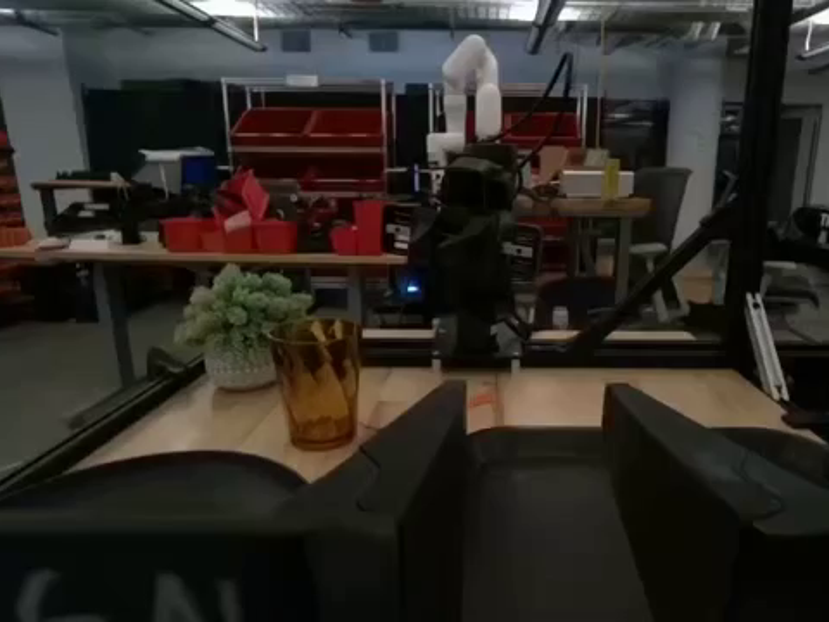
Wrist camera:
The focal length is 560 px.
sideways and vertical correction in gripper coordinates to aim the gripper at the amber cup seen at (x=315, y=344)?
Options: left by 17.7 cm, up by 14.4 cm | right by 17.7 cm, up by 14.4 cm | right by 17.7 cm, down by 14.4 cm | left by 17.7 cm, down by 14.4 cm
left by 17.7 cm, down by 14.4 cm
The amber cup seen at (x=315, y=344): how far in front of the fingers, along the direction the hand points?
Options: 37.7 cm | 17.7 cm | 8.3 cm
37.7 cm
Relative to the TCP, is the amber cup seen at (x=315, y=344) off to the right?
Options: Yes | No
No
